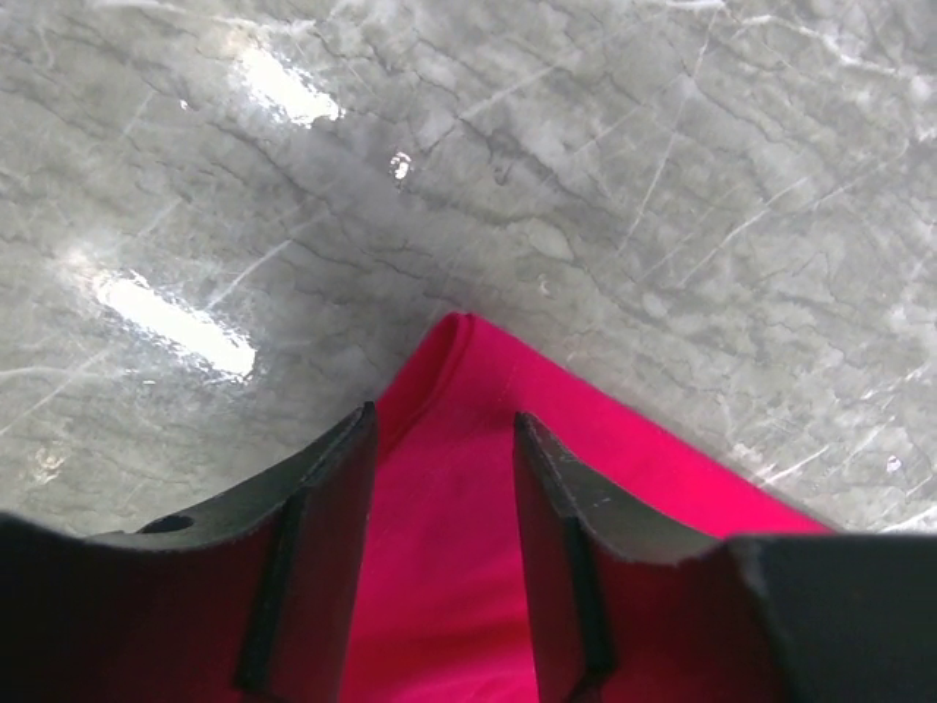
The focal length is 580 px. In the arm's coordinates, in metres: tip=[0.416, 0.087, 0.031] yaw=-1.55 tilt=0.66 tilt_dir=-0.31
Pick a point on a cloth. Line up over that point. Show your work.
Cloth: pixel (441, 633)
Going straight down, the gripper lands at: (431, 401)
Offset right in the image ≈ 0.006 m
Offset up in the image ≈ -0.095 m
Image right, in the arm's axes = (cos(yaw), sin(yaw)) = (cos(-1.55), sin(-1.55)) = (0.021, -1.000)
Image up, in the arm's axes = (-sin(yaw), cos(yaw)) = (1.000, 0.021)
Move = offset right × image right + offset up × image up = 0.006 × (0.021, -1.000) + (-0.095) × (1.000, 0.021) = (-0.095, -0.008) m
Goal = tip + move = (0.416, 0.087) + (-0.095, -0.008) = (0.321, 0.079) m
Distance to move = √((-0.095)² + (-0.008)²) = 0.095 m
Already lined up (within 0.02 m)? 0.095 ≥ 0.02, so no
